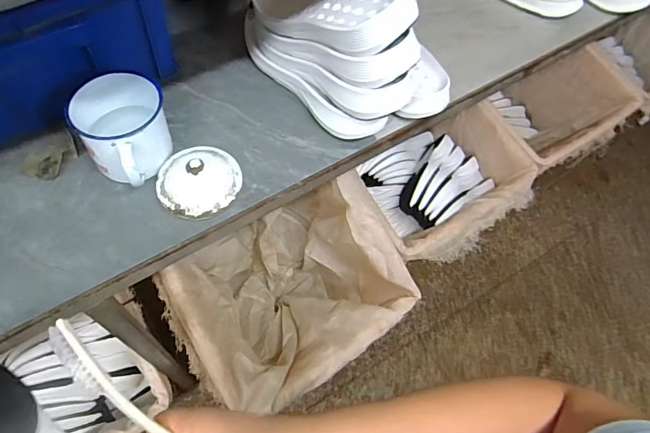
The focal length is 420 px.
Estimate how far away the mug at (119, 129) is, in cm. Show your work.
Edge pixels: (119, 72), (119, 183)
Actual size ≈ 13.4 cm
Apparent size = 183 - 72 = 111 px
Depth = focal length * actual size / apparent size = 420 * 13.4 / 111 = 50.7 cm
